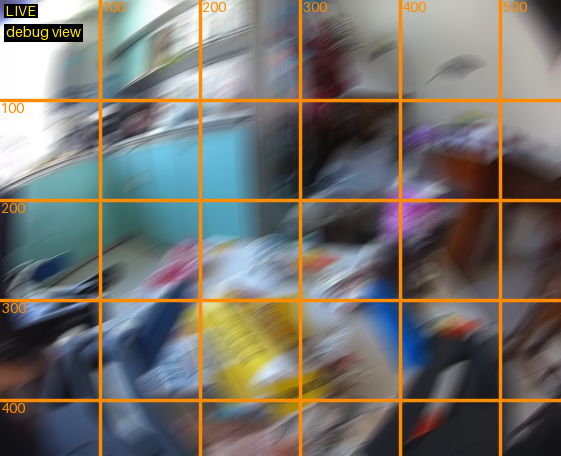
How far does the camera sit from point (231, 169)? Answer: 879 mm.
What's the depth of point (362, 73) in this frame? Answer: 949 mm.
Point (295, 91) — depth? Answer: 627 mm.
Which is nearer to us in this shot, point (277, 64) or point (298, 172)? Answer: Point (277, 64).
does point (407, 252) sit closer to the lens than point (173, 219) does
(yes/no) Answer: Yes.
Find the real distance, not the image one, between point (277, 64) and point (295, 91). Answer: 122 mm.
